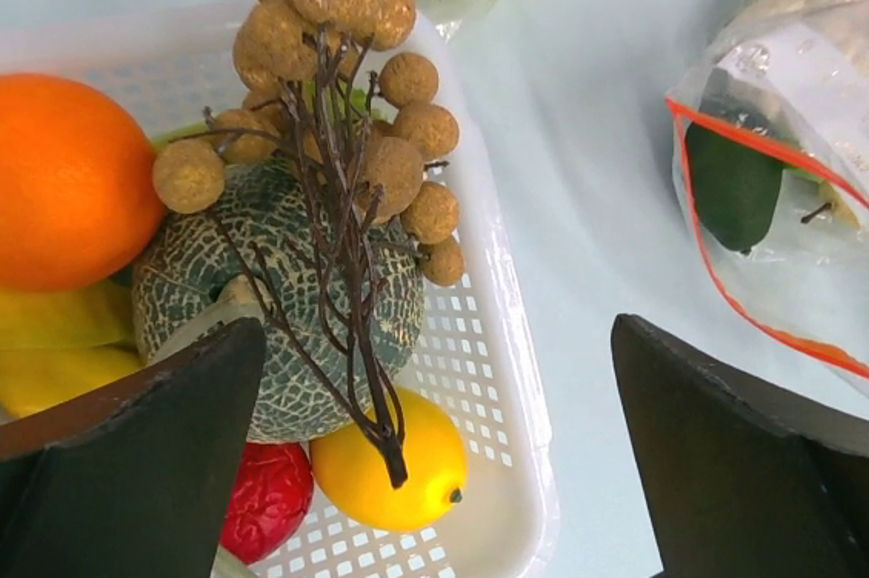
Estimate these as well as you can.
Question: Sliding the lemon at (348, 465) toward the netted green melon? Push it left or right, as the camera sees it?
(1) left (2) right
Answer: 1

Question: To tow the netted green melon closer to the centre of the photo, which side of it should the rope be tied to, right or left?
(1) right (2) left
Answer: 1

